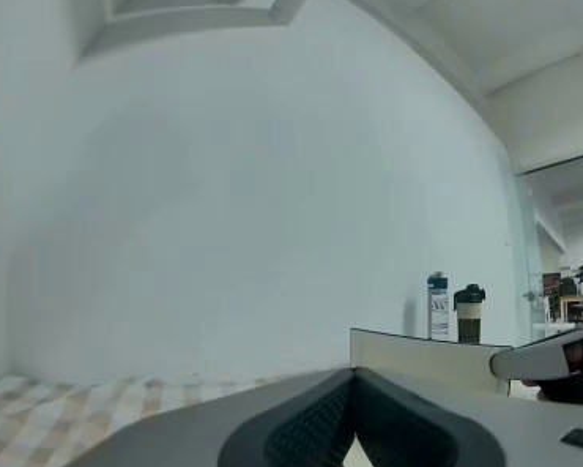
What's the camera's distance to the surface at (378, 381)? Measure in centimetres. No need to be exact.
The distance between the lens and the surface at (378, 381) is 8 cm.
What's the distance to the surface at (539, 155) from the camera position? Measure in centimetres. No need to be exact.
Measured from the camera, the surface at (539, 155) is 156 cm away.
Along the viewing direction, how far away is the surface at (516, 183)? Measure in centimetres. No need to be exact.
Along the camera's viewing axis, the surface at (516, 183) is 169 cm out.
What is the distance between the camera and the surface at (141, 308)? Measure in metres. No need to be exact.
Looking through the camera, the surface at (141, 308) is about 0.44 m away.
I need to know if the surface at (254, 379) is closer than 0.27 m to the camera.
no
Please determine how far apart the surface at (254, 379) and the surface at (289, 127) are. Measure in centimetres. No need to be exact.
distance from the surface at (254, 379) to the surface at (289, 127) is roughly 65 cm
